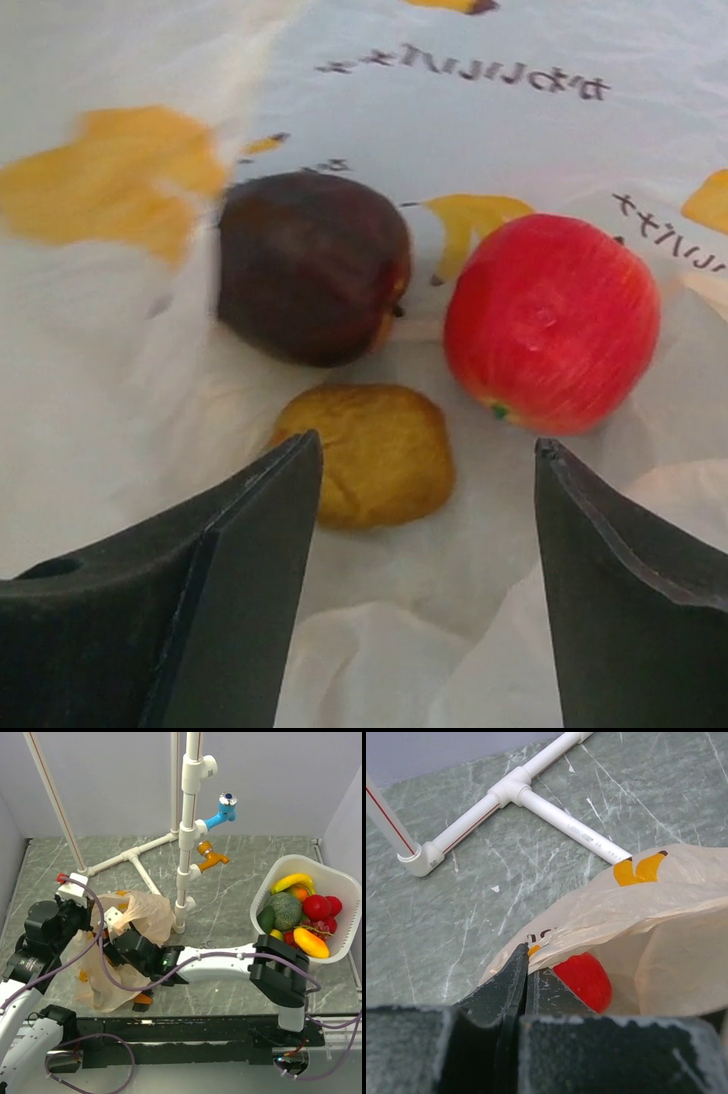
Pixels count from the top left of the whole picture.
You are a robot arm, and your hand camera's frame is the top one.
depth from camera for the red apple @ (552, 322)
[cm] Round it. 22 centimetres
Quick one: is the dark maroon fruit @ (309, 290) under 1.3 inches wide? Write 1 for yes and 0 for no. 0
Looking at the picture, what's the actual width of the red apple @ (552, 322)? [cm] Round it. 7 centimetres
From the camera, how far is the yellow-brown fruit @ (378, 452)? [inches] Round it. 9 inches
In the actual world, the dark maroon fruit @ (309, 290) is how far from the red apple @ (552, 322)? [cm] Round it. 8 centimetres
